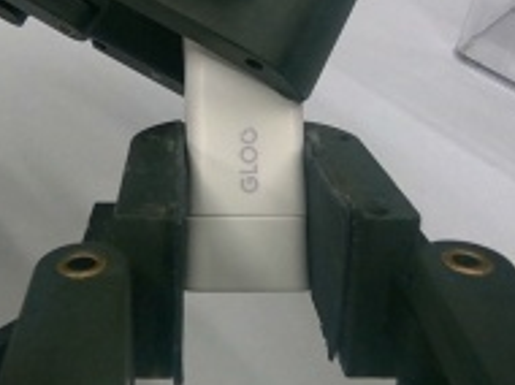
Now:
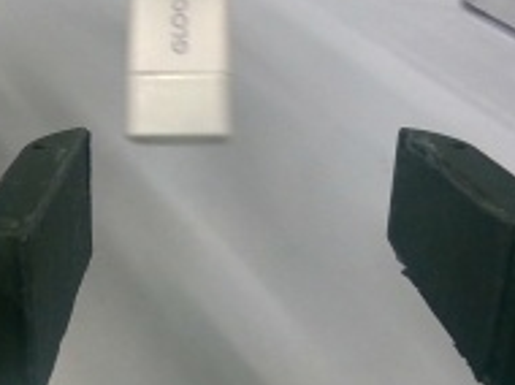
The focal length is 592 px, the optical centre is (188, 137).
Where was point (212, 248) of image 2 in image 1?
[232, 311]
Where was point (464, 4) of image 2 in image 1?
[459, 54]
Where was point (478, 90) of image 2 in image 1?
[478, 141]
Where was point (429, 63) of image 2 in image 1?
[429, 115]
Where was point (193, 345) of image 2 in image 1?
out of view
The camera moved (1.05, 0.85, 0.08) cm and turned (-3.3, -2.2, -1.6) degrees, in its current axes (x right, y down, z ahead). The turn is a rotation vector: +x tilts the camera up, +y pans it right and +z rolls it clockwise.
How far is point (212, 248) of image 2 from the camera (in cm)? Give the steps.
In image 1: (232, 311)
Lens distortion: small
Without the rotation = (232, 311) rotated by (3.3, 2.2, 1.6) degrees = (250, 277)
Disparity in x = 250 - 212 = 38 px
Pixels from centre = 250 - 188 = 62 px
Depth = (focal length * move right - pixels from centre * move ahead) / disparity = (592 * 1.05 - 62 * 0.08) / 38 = (621.6 - 4.96) / 38 = 616.64 / 38 = 16.2 cm
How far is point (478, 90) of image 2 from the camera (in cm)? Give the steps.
In image 1: (478, 141)
Lens distortion: small
Without the rotation = (478, 141) rotated by (3.3, 2.2, 1.6) degrees = (507, 115)
Disparity in x = 507 - 478 = 29 px
Pixels from centre = 507 - 188 = 319 px
Depth = (focal length * move right - pixels from centre * move ahead) / disparity = (592 * 1.05 - 319 * 0.08) / 29 = (621.6 - 25.52) / 29 = 596.08 / 29 = 20.6 cm
